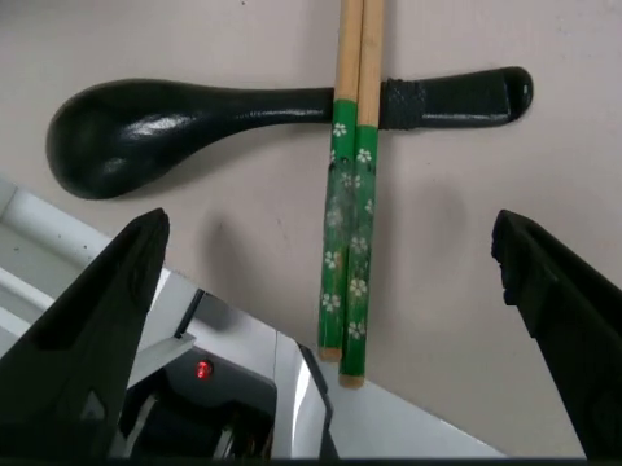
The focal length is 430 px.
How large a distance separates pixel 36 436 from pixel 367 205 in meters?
0.09

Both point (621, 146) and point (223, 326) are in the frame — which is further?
point (223, 326)

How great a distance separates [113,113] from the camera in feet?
0.43

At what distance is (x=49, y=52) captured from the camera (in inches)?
6.26

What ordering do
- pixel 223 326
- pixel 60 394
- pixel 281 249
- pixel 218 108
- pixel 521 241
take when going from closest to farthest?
pixel 60 394, pixel 521 241, pixel 218 108, pixel 281 249, pixel 223 326

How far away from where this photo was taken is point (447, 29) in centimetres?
15.3

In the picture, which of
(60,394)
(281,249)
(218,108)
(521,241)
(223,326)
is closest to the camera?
(60,394)

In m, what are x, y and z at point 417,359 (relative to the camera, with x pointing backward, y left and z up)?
(-0.145, -0.037, -0.044)

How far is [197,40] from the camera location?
0.514ft

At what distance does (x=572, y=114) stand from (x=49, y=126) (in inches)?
7.19

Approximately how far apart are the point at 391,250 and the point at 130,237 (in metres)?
0.09

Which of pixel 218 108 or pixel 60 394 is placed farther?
pixel 218 108

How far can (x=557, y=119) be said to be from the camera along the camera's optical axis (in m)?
0.15

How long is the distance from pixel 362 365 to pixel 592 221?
0.10 meters

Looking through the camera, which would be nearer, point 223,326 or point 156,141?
point 156,141

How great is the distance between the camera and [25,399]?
0.199 feet

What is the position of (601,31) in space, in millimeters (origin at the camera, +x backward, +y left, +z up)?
(-152, -105, 73)

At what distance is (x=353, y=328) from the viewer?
0.12 m

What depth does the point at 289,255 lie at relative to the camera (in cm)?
14.9

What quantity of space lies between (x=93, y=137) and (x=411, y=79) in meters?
0.11

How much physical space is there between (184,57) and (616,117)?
6.19 inches

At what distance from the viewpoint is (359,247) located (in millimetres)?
120

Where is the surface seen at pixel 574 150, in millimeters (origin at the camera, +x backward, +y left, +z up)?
(-148, -93, 29)
